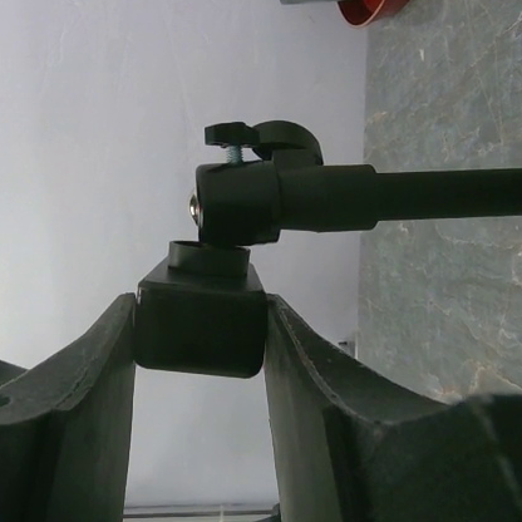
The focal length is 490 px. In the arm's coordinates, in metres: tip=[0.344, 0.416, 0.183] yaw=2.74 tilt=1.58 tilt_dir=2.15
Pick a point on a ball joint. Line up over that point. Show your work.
Ball joint: at (245, 198)
Going straight down, the gripper lands: right of the image
Offset right in the image ≈ 0.004 m
Offset up in the image ≈ -0.031 m
Image right, in the arm's axes = (cos(yaw), sin(yaw)) = (cos(2.74), sin(2.74)) = (-0.920, 0.391)
Image up, in the arm's axes = (-sin(yaw), cos(yaw)) = (-0.391, -0.920)
Move = offset right · image right + offset up · image up = 0.004 · (-0.920, 0.391) + (-0.031) · (-0.391, -0.920) = (0.008, 0.030) m
Target = tip + move = (0.344, 0.416) + (0.008, 0.030) = (0.352, 0.446) m
Distance to move = √(0.008² + 0.030²) = 0.031 m
Lined up before the move (within 0.02 m)? 0.031 ≥ 0.02, so no
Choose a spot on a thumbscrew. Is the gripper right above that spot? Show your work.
Thumbscrew: at (232, 133)
Going straight down, the gripper lands: right of the image
Offset right in the image ≈ 0.024 m (measured in the arm's xy plane; from this camera angle, the point appears left of the landing spot)
Offset up in the image ≈ -0.049 m
Image right, in the arm's axes = (cos(yaw), sin(yaw)) = (cos(2.74), sin(2.74)) = (-0.920, 0.391)
Image up, in the arm's axes = (-sin(yaw), cos(yaw)) = (-0.391, -0.920)
Move = offset right · image right + offset up · image up = 0.024 · (-0.920, 0.391) + (-0.049) · (-0.391, -0.920) = (-0.003, 0.054) m
Target = tip + move = (0.344, 0.416) + (-0.003, 0.054) = (0.341, 0.470) m
Distance to move = √((-0.003)² + 0.054²) = 0.054 m
Lined up (within 0.02 m)? 0.054 ≥ 0.02, so no
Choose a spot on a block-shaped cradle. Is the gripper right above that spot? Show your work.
Block-shaped cradle: at (201, 336)
Going straight down, the gripper lands: right of the image
Offset right in the image ≈ -0.019 m
Offset up in the image ≈ 0.002 m
Image right, in the arm's axes = (cos(yaw), sin(yaw)) = (cos(2.74), sin(2.74)) = (-0.920, 0.391)
Image up, in the arm's axes = (-sin(yaw), cos(yaw)) = (-0.391, -0.920)
Move = offset right · image right + offset up · image up = -0.019 · (-0.920, 0.391) + 0.002 · (-0.391, -0.920) = (0.017, -0.009) m
Target = tip + move = (0.344, 0.416) + (0.017, -0.009) = (0.361, 0.407) m
Distance to move = √(0.017² + (-0.009)²) = 0.019 m
Lined up (within 0.02 m)? 0.019 < 0.02, so yes
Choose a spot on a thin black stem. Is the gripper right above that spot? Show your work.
Thin black stem: at (477, 190)
Going straight down, the gripper lands: right of the image
Offset right in the image ≈ 0.006 m (measured in the arm's xy plane; from this camera angle, the point appears left of the landing spot)
Offset up in the image ≈ -0.034 m
Image right, in the arm's axes = (cos(yaw), sin(yaw)) = (cos(2.74), sin(2.74)) = (-0.920, 0.391)
Image up, in the arm's axes = (-sin(yaw), cos(yaw)) = (-0.391, -0.920)
Move = offset right · image right + offset up · image up = 0.006 · (-0.920, 0.391) + (-0.034) · (-0.391, -0.920) = (0.008, 0.034) m
Target = tip + move = (0.344, 0.416) + (0.008, 0.034) = (0.352, 0.450) m
Distance to move = √(0.008² + 0.034²) = 0.035 m
Lined up (within 0.02 m)? 0.035 ≥ 0.02, so no
